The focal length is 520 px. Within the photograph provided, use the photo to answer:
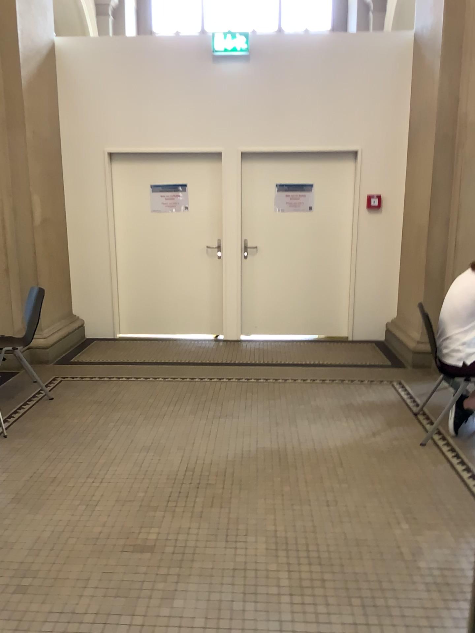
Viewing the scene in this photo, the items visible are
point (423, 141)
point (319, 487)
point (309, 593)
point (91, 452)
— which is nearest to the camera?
point (309, 593)

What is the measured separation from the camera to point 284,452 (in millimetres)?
3090

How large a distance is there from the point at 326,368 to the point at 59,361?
2.47 metres

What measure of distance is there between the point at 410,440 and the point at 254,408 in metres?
1.10

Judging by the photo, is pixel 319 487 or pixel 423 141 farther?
pixel 423 141

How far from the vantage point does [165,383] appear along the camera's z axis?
435 centimetres

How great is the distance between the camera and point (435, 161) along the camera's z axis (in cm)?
452

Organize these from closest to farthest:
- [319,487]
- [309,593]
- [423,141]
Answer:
[309,593], [319,487], [423,141]

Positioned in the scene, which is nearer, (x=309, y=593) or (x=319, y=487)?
(x=309, y=593)

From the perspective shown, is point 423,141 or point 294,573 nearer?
point 294,573

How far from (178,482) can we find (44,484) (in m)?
0.69

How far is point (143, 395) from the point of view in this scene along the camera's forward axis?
13.3 feet

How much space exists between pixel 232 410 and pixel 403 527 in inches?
63.6

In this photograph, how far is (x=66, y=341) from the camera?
498 centimetres

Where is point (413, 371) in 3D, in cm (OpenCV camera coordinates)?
(153, 49, 458)

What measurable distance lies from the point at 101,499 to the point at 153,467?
1.28ft

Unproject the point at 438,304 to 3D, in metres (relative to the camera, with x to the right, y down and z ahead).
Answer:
(1.79, -0.09, 4.72)

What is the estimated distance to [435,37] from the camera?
4.38 metres

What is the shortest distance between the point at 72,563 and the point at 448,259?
12.4 ft

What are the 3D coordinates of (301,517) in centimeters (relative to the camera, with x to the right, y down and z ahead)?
(30, 94, 244)

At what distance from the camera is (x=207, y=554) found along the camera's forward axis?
219cm

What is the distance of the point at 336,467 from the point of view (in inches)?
114

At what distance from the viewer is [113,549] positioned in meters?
2.21
